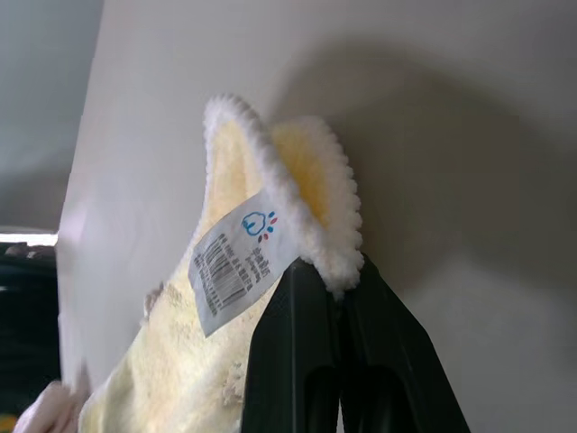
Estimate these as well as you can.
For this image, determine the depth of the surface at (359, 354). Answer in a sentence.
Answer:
The camera is 63 mm from the surface at (359, 354).
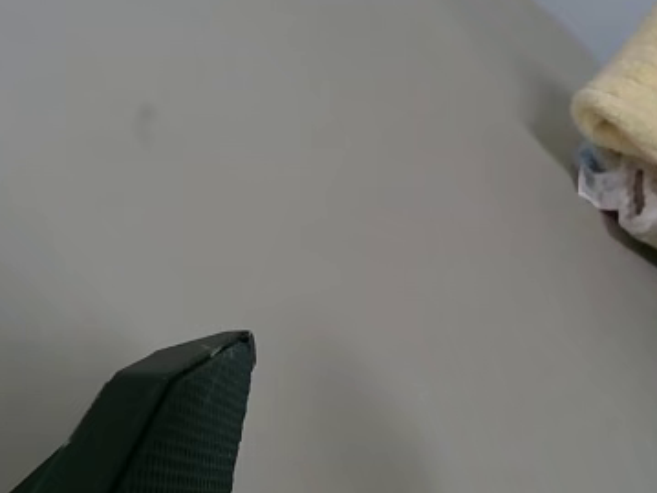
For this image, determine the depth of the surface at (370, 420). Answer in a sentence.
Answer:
The camera is 167 mm from the surface at (370, 420).
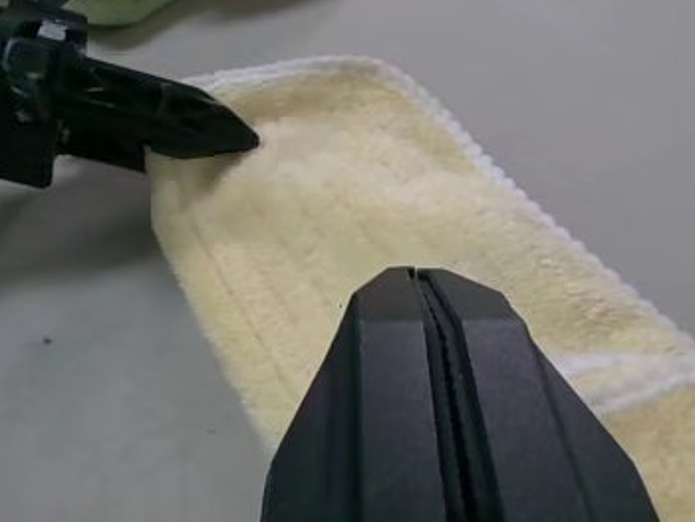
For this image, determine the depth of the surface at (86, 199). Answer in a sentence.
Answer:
The camera is 301 mm from the surface at (86, 199).
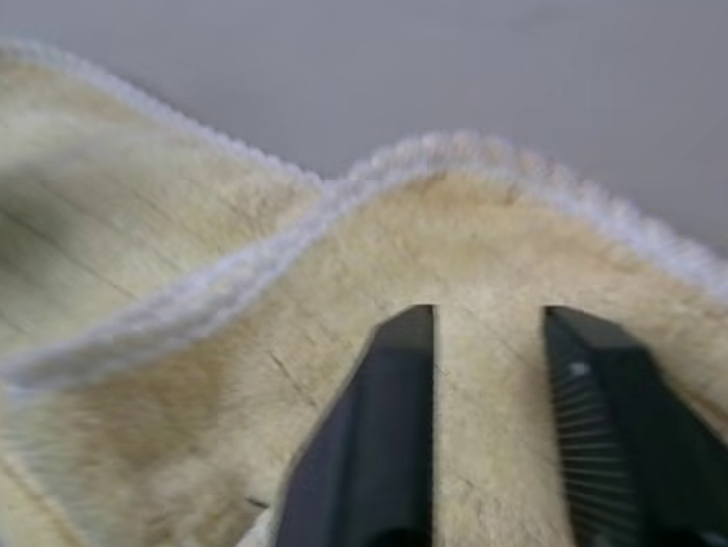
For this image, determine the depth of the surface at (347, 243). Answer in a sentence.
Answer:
The camera is 131 mm from the surface at (347, 243).
